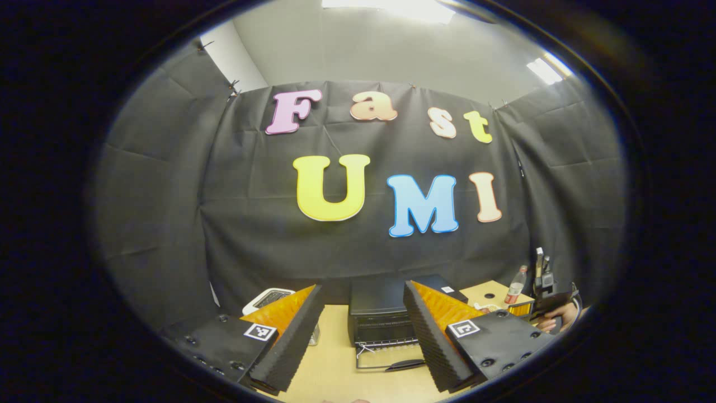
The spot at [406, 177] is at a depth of eighty centimetres.
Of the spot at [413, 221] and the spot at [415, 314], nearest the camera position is the spot at [415, 314].
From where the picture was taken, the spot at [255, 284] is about sixty-eight centimetres away.
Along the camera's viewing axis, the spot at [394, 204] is eighty centimetres out.
